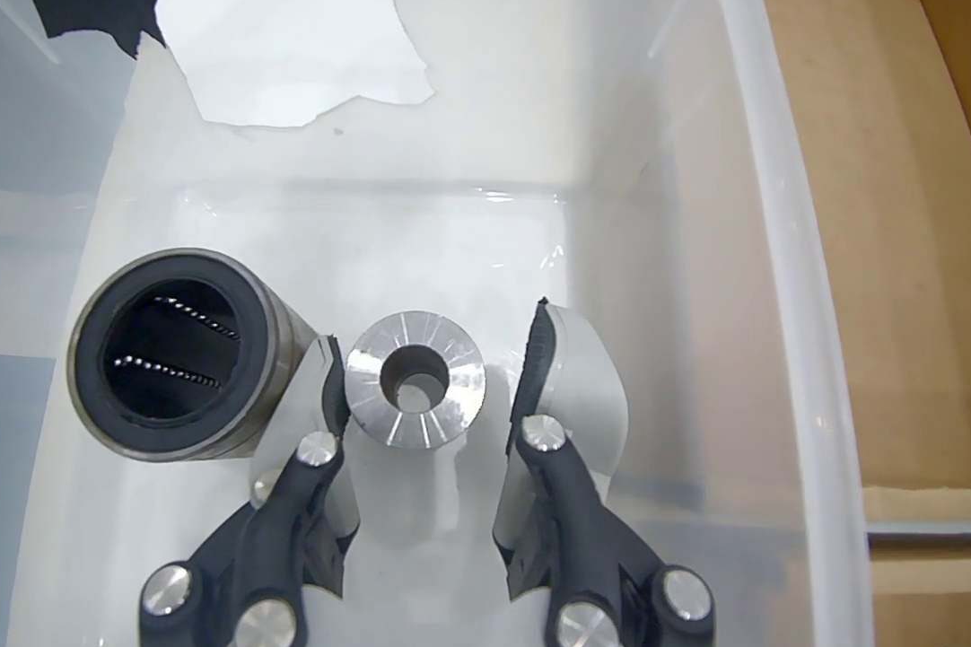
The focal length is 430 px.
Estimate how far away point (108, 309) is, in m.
0.101
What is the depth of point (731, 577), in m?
0.082
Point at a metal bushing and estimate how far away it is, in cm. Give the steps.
Position in the image: (394, 361)
Endpoints: (346, 377), (485, 382)
Apparent span = √((485 − 346)² + (382 − 377)²) = 139 px
Actual span ≈ 3.7 cm
Distance from the camera = focal length × actual span / apparent span = 430 × 3.7 / 139 = 11.4 cm
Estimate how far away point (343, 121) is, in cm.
15.1
